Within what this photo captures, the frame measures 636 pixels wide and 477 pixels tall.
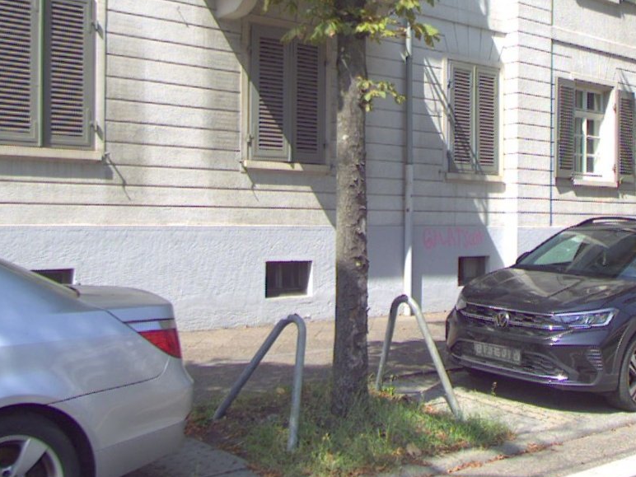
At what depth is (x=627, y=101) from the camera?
15.1 metres

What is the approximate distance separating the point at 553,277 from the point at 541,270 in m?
0.26

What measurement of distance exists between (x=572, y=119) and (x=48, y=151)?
9103 mm

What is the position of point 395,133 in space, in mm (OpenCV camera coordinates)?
(1136, -1495, 11994)

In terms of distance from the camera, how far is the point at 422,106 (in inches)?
485

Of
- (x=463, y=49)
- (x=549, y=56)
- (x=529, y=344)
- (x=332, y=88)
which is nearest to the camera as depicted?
(x=529, y=344)

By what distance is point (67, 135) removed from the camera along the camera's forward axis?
9.00 metres

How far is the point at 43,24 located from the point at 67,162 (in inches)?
56.8

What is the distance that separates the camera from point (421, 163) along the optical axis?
40.4 ft

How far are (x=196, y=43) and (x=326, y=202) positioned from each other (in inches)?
108

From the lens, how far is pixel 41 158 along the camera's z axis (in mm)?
8812

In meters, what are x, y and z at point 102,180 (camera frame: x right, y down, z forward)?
(-2.43, -0.64, 9.28)

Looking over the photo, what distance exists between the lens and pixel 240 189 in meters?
10.4

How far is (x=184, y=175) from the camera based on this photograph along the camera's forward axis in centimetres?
992

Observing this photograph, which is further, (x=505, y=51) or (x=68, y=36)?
(x=505, y=51)

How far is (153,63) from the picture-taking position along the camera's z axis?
31.5 feet

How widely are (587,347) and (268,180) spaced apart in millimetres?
5286

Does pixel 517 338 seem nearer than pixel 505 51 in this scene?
Yes

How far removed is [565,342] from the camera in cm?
653

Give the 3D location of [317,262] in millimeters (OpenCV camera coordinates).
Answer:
(1, 305, 11118)

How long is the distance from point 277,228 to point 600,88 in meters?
7.71

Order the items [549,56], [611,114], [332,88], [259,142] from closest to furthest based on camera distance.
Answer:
1. [259,142]
2. [332,88]
3. [549,56]
4. [611,114]

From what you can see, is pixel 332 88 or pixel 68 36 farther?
pixel 332 88
